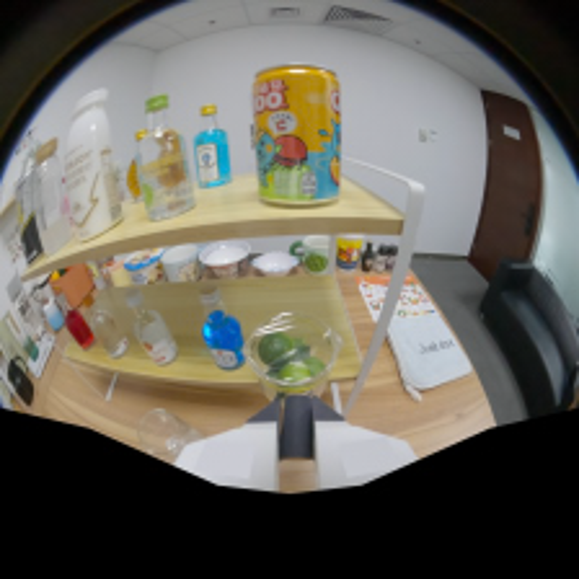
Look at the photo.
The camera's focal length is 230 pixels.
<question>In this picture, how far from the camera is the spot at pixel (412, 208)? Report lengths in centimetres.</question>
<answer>11 centimetres</answer>
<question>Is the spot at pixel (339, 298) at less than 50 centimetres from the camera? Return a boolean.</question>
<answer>true</answer>
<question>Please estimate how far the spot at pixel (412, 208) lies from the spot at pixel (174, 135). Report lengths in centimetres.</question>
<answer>16 centimetres</answer>
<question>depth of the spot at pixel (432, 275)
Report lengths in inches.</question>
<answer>76 inches</answer>
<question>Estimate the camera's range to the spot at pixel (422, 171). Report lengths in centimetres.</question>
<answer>165 centimetres</answer>
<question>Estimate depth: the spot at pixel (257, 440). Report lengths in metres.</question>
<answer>0.08 metres</answer>
